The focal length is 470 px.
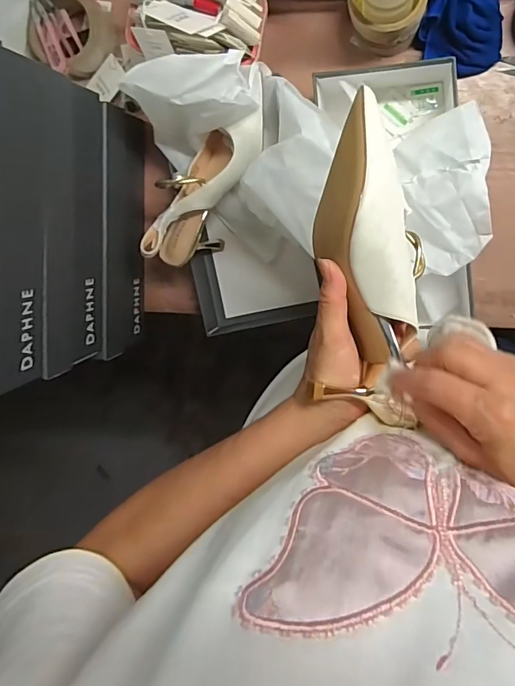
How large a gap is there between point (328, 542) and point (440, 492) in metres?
0.068

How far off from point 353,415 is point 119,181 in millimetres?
400

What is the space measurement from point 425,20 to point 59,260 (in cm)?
47.7

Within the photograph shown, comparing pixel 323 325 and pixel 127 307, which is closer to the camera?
pixel 323 325

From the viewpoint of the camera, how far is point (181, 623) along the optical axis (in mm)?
246

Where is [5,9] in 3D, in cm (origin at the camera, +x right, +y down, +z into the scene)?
(-29.8, -40.3, 54.5)

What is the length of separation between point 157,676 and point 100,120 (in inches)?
19.71

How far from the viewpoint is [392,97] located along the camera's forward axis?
0.512 meters

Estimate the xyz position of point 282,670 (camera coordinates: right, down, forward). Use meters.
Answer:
(0.015, 0.121, 0.219)

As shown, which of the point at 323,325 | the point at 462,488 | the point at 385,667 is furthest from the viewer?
the point at 323,325

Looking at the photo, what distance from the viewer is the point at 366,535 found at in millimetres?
250

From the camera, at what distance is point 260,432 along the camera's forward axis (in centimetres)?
37.9

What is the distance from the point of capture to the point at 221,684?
0.221m

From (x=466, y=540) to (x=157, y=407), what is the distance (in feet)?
4.283

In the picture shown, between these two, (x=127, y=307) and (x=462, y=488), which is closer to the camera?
(x=462, y=488)

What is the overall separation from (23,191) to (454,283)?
1.539ft

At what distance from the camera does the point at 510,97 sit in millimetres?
479

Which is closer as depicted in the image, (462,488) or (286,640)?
(286,640)

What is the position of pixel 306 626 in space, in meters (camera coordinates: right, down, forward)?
(0.025, 0.112, 0.227)

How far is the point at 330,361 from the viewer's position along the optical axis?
1.123ft

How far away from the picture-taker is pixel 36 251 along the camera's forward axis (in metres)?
0.471

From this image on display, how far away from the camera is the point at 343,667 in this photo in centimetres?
21.6

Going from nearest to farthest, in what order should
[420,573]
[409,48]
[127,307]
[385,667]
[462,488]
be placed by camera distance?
[385,667] → [420,573] → [462,488] → [409,48] → [127,307]
